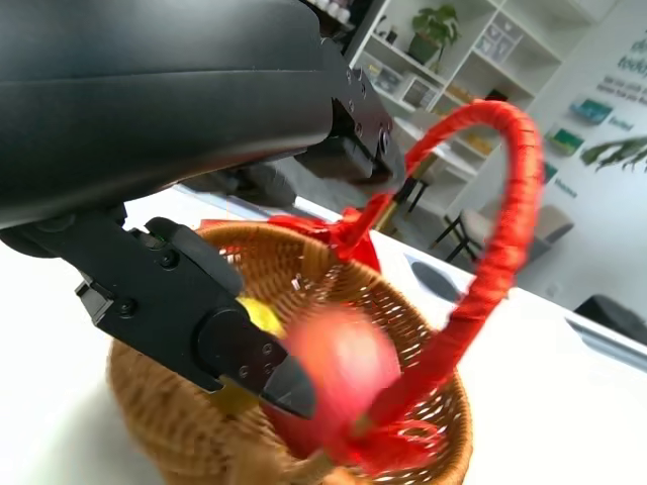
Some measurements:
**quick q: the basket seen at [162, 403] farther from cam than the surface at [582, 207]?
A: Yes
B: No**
B

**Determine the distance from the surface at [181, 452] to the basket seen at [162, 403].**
18 millimetres

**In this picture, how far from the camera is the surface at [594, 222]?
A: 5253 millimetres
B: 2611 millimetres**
B

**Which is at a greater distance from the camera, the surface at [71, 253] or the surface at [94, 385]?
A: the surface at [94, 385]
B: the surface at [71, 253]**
A

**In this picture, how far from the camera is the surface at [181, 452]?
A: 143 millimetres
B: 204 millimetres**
A

